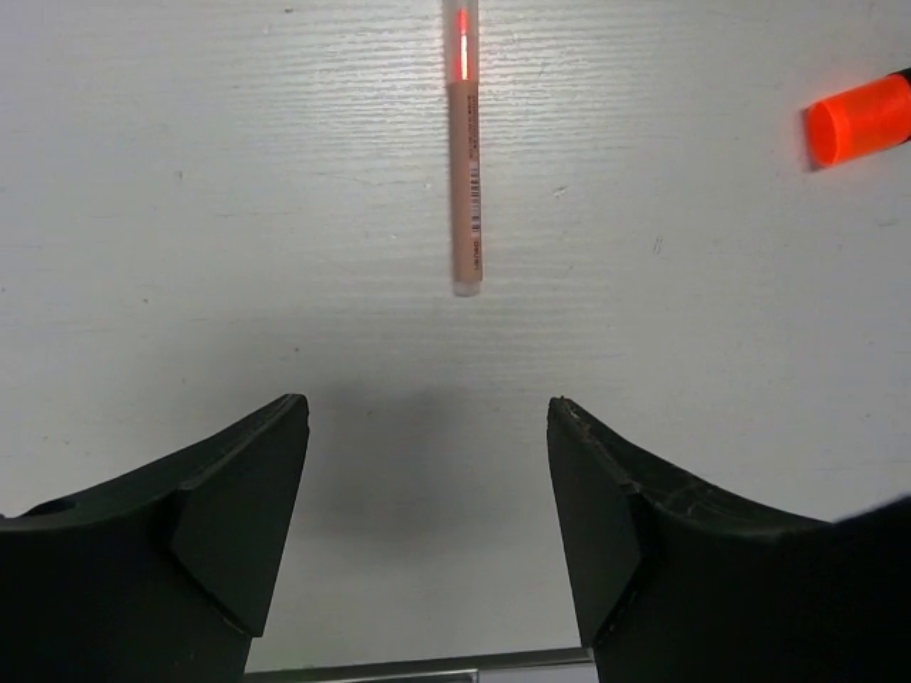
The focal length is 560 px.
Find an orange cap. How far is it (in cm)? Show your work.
Position in the image: (859, 121)
Opposite edges: (849, 90), (871, 154)
Span in the image = √((871 - 849)² + (154 - 90)²) = 68 px
True span ≈ 2.7 cm
Distance = focal length · true span / span in the image = 560 · 2.7 / 68 = 22.2 cm
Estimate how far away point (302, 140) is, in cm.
21.7
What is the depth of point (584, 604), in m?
0.110
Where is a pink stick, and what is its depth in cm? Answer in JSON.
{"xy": [463, 143], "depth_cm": 21.5}
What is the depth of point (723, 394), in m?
0.256
